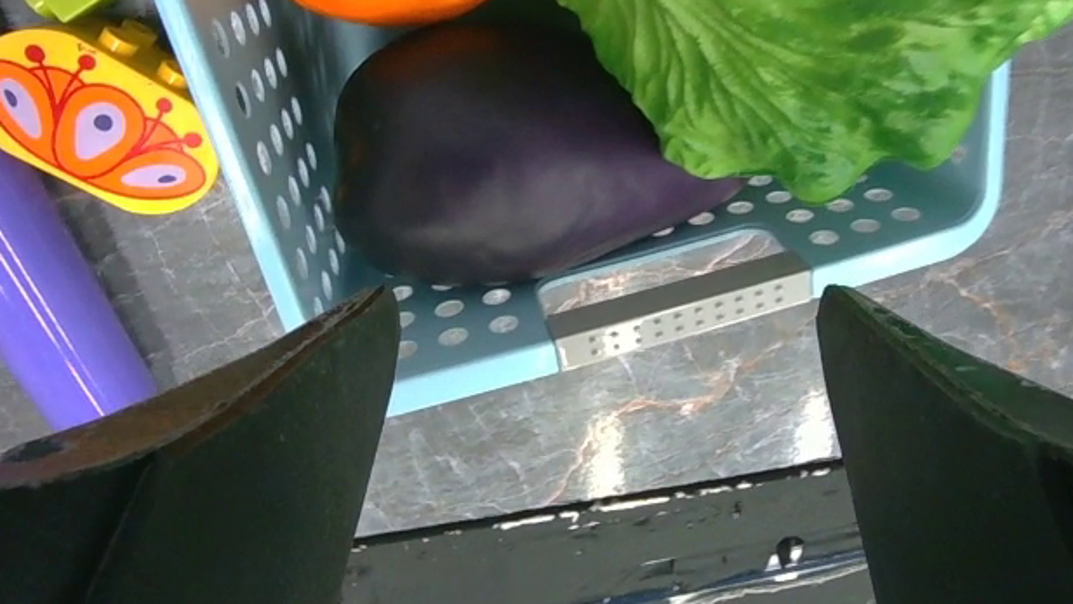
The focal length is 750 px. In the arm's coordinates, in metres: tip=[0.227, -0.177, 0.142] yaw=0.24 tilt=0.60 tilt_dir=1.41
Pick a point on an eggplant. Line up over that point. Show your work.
Eggplant: at (510, 176)
Where the gripper would land: (551, 206)
Error right in the picture: about -0.011 m
Error up in the picture: about 0.009 m
Picture right, in the arm's axes = (cos(yaw), sin(yaw)) = (cos(0.24), sin(0.24)) = (0.971, 0.238)
Picture up, in the arm's axes = (-sin(yaw), cos(yaw)) = (-0.238, 0.971)
Move = error right * picture right + error up * picture up = -0.011 * (0.971, 0.238) + 0.009 * (-0.238, 0.971) = (-0.013, 0.006) m
Goal = tip + move = (0.227, -0.177) + (-0.013, 0.006) = (0.214, -0.171) m
Distance to move = sqrt((-0.013)^2 + 0.006^2) = 0.014 m
Lined up before moving (within 0.02 m)? 0.014 < 0.02, so yes
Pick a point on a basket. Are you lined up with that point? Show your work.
Basket: at (270, 58)
Where the gripper would land: (551, 206)
Error right in the picture: about -0.071 m
Error up in the picture: about 0.038 m
Picture right, in the arm's axes = (cos(yaw), sin(yaw)) = (cos(0.24), sin(0.24)) = (0.971, 0.238)
Picture up, in the arm's axes = (-sin(yaw), cos(yaw)) = (-0.238, 0.971)
Move = error right * picture right + error up * picture up = -0.071 * (0.971, 0.238) + 0.038 * (-0.238, 0.971) = (-0.078, 0.020) m
Goal = tip + move = (0.227, -0.177) + (-0.078, 0.020) = (0.149, -0.157) m
Distance to move = sqrt((-0.078)^2 + 0.020^2) = 0.081 m
Lined up (within 0.02 m)? 0.081 >= 0.02, so no
